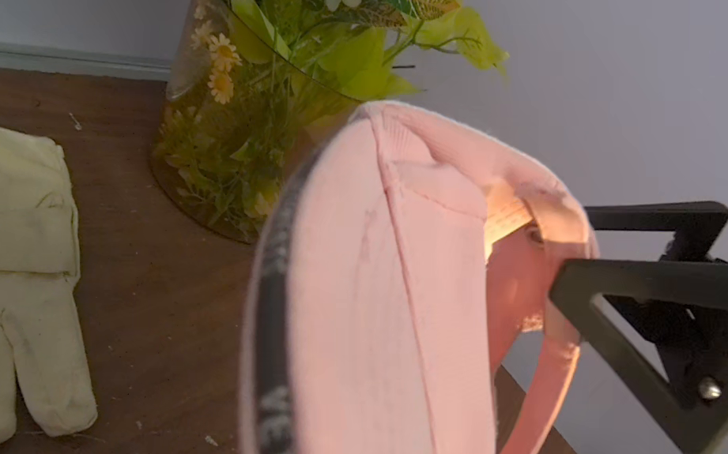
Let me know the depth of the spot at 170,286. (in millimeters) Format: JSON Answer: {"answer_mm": 436}
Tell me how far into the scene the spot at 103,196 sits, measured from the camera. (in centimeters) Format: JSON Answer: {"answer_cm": 46.6}
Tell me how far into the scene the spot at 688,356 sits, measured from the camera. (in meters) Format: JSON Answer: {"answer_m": 0.169}
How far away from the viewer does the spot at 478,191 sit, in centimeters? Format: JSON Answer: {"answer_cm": 16.6}
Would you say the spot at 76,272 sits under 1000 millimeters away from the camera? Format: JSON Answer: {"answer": true}
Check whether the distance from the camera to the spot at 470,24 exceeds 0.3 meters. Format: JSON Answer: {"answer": true}
